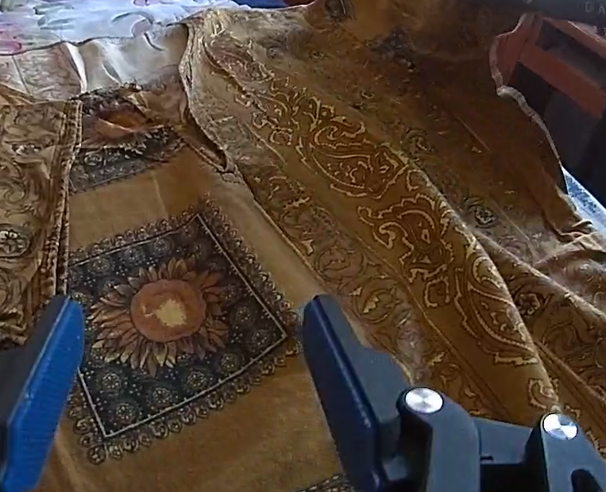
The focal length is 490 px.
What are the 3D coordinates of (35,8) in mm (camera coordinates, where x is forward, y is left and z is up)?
(943, 627, 569)

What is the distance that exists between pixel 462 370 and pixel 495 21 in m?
0.22

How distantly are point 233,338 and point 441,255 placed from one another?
0.12 m

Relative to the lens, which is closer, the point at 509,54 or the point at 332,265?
the point at 332,265

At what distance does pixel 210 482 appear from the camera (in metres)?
0.16

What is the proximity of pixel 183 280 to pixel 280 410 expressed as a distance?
7.5 cm

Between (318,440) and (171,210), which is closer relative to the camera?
(318,440)

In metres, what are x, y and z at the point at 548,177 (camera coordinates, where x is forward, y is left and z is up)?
(0.328, -0.184, 0.043)

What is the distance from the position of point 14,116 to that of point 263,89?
0.583ft

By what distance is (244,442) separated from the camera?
17.8cm

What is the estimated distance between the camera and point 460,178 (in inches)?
12.67

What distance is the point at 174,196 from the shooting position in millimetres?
251

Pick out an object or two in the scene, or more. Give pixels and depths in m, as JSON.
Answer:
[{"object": "lifted cloth", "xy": [399, 130], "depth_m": 0.333}, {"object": "floral bedspread", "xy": [9, 19], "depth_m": 0.888}, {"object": "golden-brown patterned garment", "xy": [168, 305], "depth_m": 0.209}]

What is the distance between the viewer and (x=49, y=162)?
0.24m

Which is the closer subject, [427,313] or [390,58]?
[427,313]

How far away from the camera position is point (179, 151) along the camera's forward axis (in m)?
0.27

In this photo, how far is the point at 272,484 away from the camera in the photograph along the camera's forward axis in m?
0.17

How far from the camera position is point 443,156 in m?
0.33
